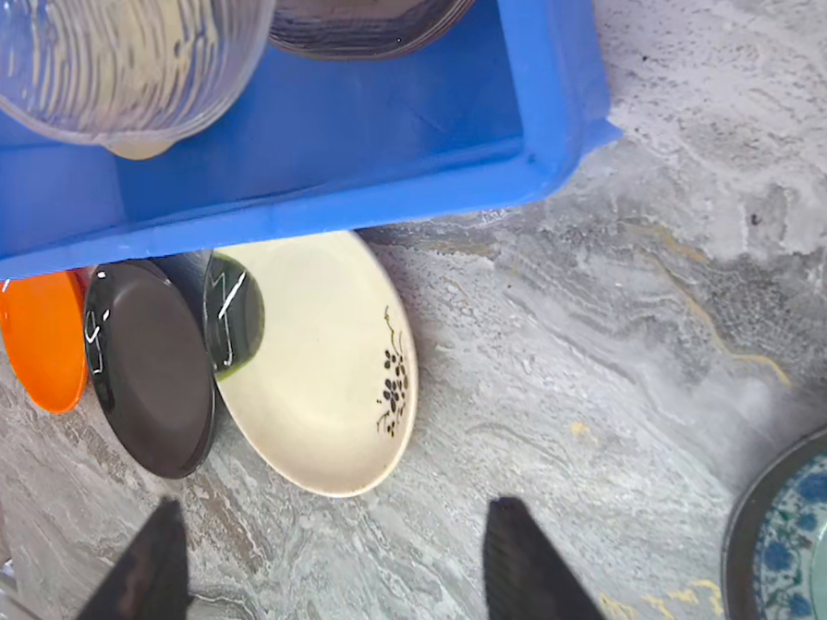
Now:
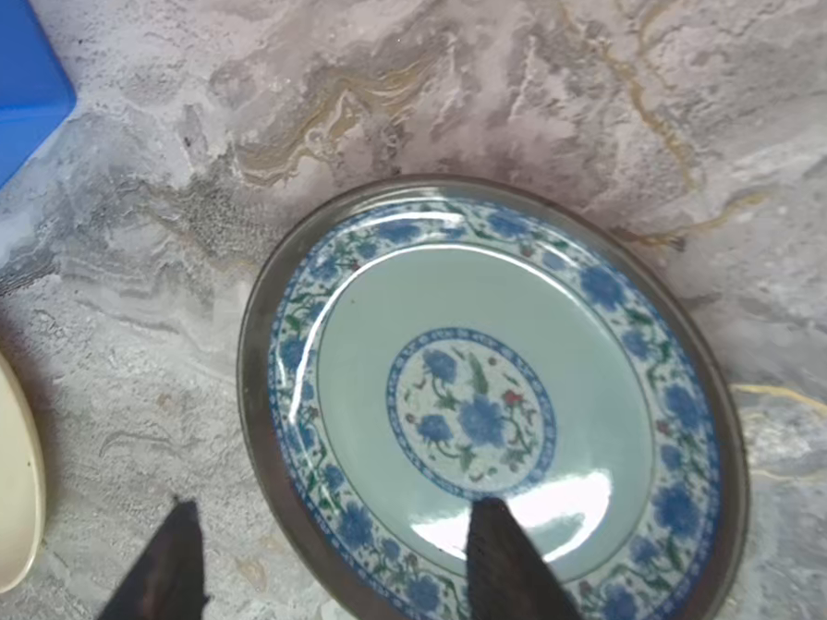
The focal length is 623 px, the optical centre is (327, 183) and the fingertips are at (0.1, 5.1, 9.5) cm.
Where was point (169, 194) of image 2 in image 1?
[695, 257]
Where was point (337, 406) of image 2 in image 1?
out of view
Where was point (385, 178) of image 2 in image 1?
out of view
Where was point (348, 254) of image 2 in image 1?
out of view
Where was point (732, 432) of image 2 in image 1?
out of view
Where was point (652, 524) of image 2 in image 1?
out of view
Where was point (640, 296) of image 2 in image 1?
out of view
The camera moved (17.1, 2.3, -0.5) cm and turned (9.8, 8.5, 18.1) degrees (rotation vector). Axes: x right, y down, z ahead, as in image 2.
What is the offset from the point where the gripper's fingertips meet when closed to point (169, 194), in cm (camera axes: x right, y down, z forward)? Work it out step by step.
Match in image 1: (695, 257)
Lens distortion: small
Without the rotation = (695, 257) rotated by (-9.8, -8.5, -18.1) degrees = (607, 257)
Disparity in x = 607 - 169 = 438 px
Pixels from centre = 607 - 327 = 280 px
Depth = (focal length · move right - pixels from centre · move ahead) / disparity = (623 · 17.1 - 280 · (-0.5)) / 438 = (10653.3 - (-140)) / 438 = 10793.3 / 438 = 24.6 cm
Right of the camera = (x - centre x) · depth / focal length = (169 - 327) · 24.6 / 623 = -6.2 cm
Down from the camera = (y - centre y) · depth / focal length = (194 - 183) · 24.6 / 623 = 0.4 cm
From the fingertips = (right, down, depth) - fingertips = (-6.2, 0.4, 24.6) - (0.1, 5.1, 9.5) = (-6.3, -4.7, 15.1) cm
If I closed now, would that point be between the fingertips? no
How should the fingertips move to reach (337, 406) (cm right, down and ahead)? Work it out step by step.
Match in image 1: out of view, so can't triangulate
Estimated depth ≈ 22.3 cm
Right of the camera ≈ 0.4 cm
Down from the camera ≈ 7.4 cm
From the fingertips = (right, down, depth) - fingertips = (0.4, 7.4, 22.3) - (0.1, 5.1, 9.5) = (0.3, 2.3, 12.8) cm
If I closed now, would that point be between the fingertips? no
